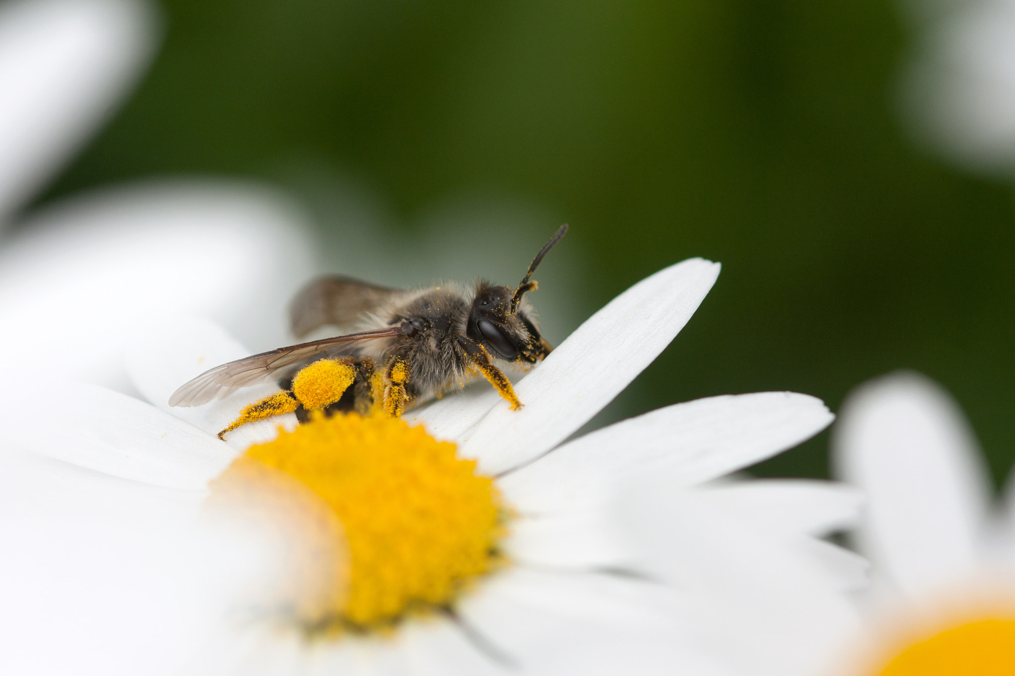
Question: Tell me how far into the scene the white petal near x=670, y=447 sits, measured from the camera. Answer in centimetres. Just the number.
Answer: 5

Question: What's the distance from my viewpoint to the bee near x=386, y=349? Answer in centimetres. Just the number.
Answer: 7

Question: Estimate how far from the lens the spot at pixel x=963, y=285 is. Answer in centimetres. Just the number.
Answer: 9

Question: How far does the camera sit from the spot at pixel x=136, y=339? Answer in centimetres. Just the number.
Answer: 7

